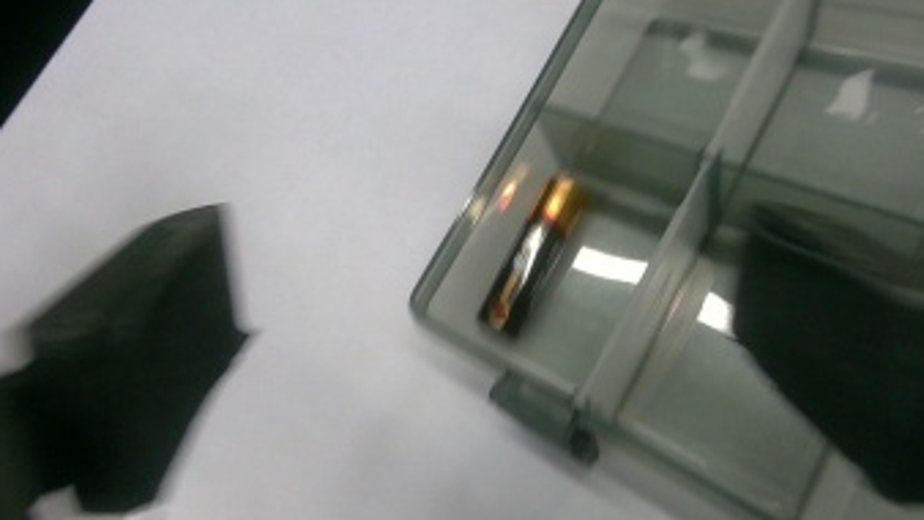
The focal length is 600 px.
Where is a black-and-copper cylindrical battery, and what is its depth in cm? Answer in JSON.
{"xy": [550, 223], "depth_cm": 17.4}
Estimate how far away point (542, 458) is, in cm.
16.5
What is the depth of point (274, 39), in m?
0.28
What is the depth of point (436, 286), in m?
0.15
